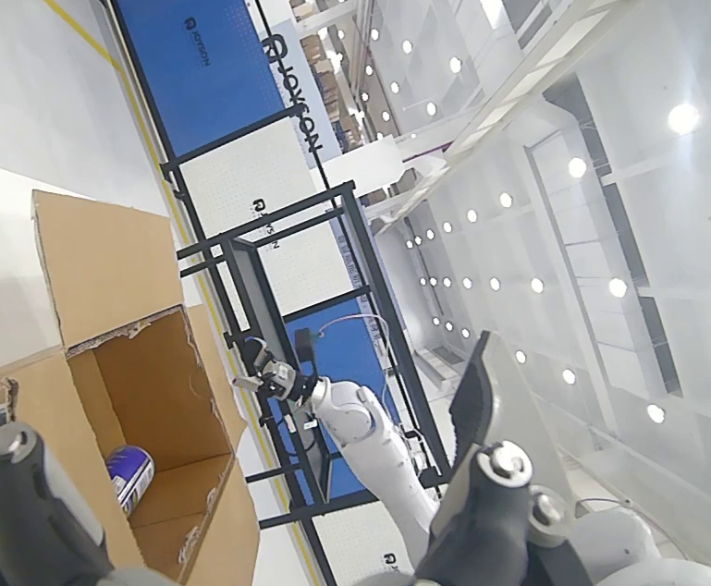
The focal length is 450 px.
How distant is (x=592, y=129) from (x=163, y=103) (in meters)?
4.268

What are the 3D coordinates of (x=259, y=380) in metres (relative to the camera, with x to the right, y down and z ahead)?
(-0.174, 0.160, 0.792)

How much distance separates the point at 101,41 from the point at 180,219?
53.50 inches

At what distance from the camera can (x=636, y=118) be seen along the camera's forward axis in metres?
4.734

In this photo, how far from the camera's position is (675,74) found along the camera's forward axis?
435.3 cm

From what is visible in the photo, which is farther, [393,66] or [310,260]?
[393,66]

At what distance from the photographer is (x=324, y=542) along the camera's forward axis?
3268 mm

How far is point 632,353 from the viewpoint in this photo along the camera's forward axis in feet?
17.667

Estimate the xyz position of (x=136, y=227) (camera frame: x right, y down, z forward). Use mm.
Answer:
(-239, -74, 456)

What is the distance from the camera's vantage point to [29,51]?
6.042 ft

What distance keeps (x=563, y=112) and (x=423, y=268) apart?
2492 millimetres

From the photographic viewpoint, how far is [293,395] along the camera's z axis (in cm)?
80.6

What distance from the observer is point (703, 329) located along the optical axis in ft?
15.718

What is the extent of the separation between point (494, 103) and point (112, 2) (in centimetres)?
377.5

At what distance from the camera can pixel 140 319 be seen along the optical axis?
17.65 inches

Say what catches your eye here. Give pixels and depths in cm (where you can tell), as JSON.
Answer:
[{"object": "box", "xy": [140, 376], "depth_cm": 58.7}, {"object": "can", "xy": [130, 473]}]

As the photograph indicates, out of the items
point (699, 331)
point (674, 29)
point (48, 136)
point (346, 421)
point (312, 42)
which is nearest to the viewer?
point (346, 421)

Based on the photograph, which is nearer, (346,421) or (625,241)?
(346,421)
